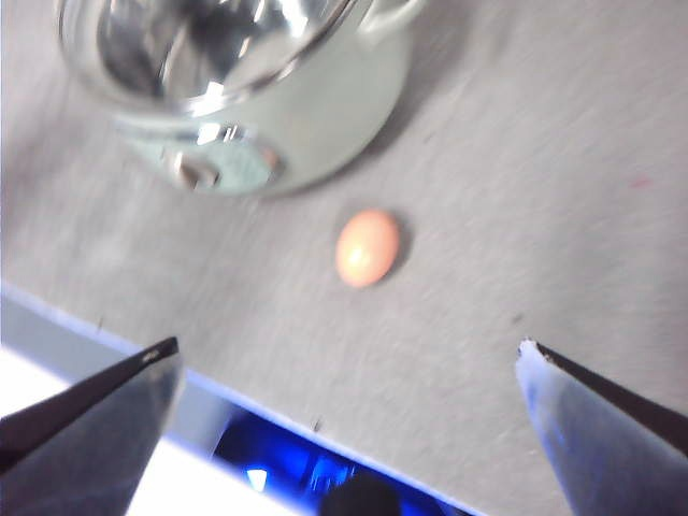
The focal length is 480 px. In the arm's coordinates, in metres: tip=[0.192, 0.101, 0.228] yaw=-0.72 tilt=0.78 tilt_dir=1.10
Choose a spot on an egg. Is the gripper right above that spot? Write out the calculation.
Egg: pixel (369, 239)
Going straight down, the gripper lands at: (424, 412)
Error right in the image ≈ -0.031 m
Error up in the image ≈ 0.116 m
Image right, in the arm's axes = (cos(yaw), sin(yaw)) = (cos(-0.72), sin(-0.72)) = (0.752, -0.659)
Image up, in the arm's axes = (-sin(yaw), cos(yaw)) = (0.659, 0.752)
Move = error right × image right + error up × image up = -0.031 × (0.752, -0.659) + 0.116 × (0.659, 0.752) = (0.053, 0.108) m
Goal = tip + move = (0.192, 0.101) + (0.053, 0.108) = (0.245, 0.209) m
Length of the move = √(0.053² + 0.108²) = 0.120 m
Lined up (within 0.02 m)? 0.120 ≥ 0.02, so no
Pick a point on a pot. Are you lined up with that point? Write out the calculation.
Pot: pixel (240, 96)
Going straight down, the gripper lands at: (424, 412)
Error right in the image ≈ -0.090 m
Error up in the image ≈ 0.171 m
Image right, in the arm's axes = (cos(yaw), sin(yaw)) = (cos(-0.72), sin(-0.72)) = (0.752, -0.659)
Image up, in the arm's axes = (-sin(yaw), cos(yaw)) = (0.659, 0.752)
Move = error right × image right + error up × image up = -0.090 × (0.752, -0.659) + 0.171 × (0.659, 0.752) = (0.045, 0.188) m
Goal = tip + move = (0.192, 0.101) + (0.045, 0.188) = (0.237, 0.289) m
Length of the move = √(0.045² + 0.188²) = 0.193 m
Lined up (within 0.02 m)? 0.193 ≥ 0.02, so no
